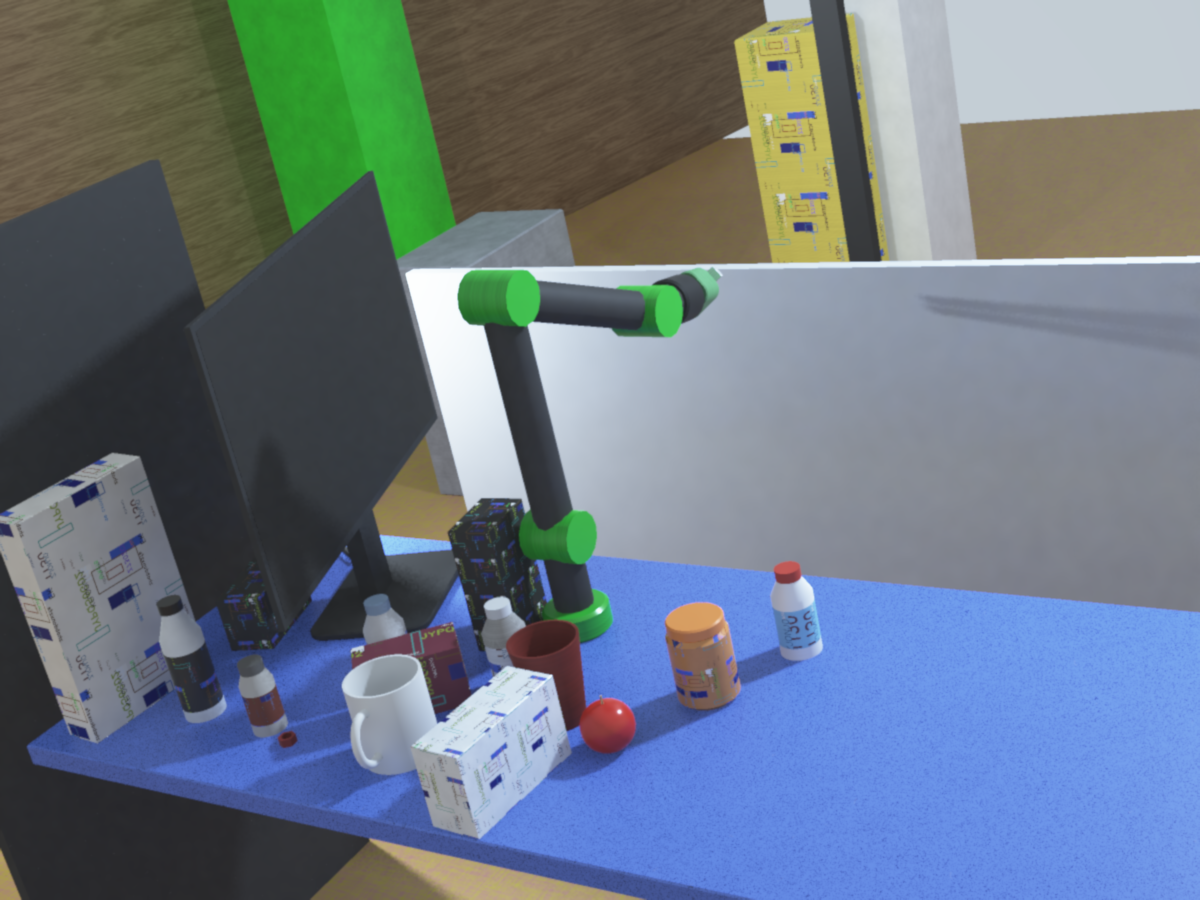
Prompt: How much distance separates the camera from the nut at (287, 739)? Round it.
Response: 2.0 m

Prompt: What depth does the camera see the jar at (701, 656) at? Round it.
Response: 1.9 m

Prompt: Estimate depth: the spot at (120, 65). Round it.
Response: 4.9 m

Prompt: Can you tell how far the spot at (429, 776) is from the camera? Round it.
Response: 1.8 m

Prompt: Give the depth of the spot at (279, 598) relative to the camera. Round it.
Response: 2.0 m

Prompt: Depth estimate for the spot at (523, 563), please. Round it.
Response: 2.1 m

Prompt: Say the depth of the bottle at (189, 662). Round it.
Response: 2.1 m

